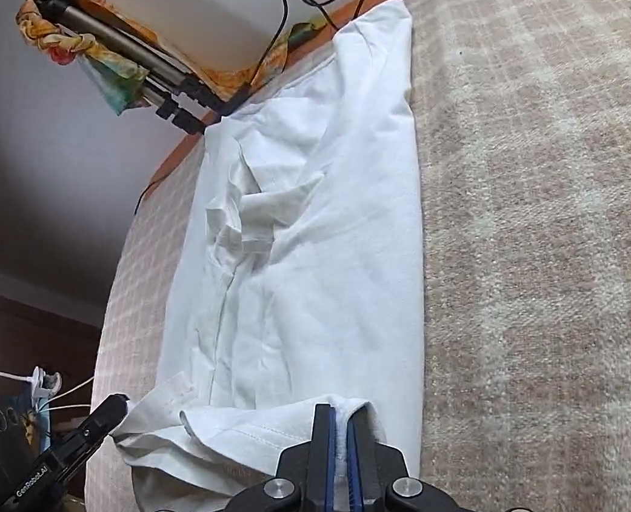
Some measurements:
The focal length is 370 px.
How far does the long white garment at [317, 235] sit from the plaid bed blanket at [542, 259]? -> 0.108 meters
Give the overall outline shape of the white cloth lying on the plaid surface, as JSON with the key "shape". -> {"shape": "long, roughly rectangular strip"}
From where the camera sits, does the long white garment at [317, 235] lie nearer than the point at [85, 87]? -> yes
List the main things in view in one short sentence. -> There is a white garment, a plaid cover, black gripper jaws, another black device at the left, dark poles, colorful patterned fabric and some cables.
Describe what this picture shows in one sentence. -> A black gripper holds the near edge of a partly folded white cloth garment on a beige and brown plaid surface, with a second black gripper-like device at the left.
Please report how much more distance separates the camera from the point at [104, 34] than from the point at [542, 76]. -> 0.192 meters
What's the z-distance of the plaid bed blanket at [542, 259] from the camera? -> 0.110 meters
